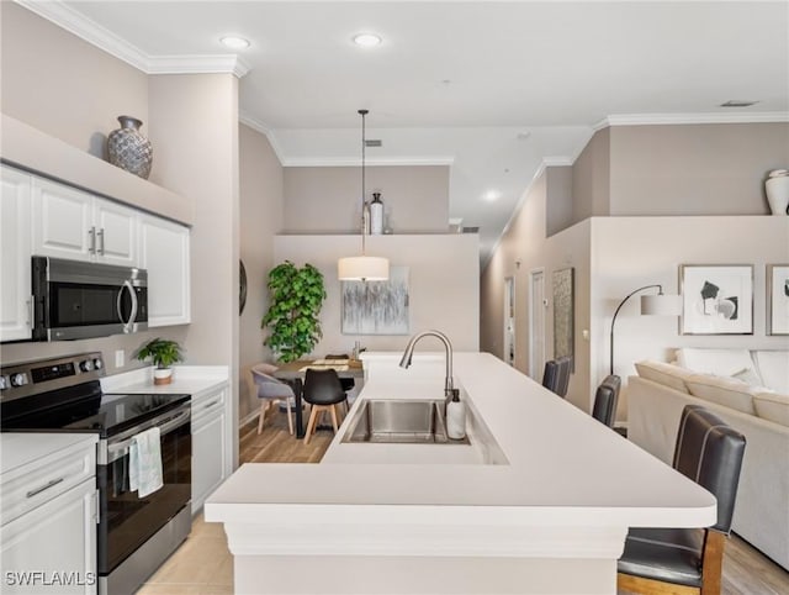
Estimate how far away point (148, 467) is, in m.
2.312
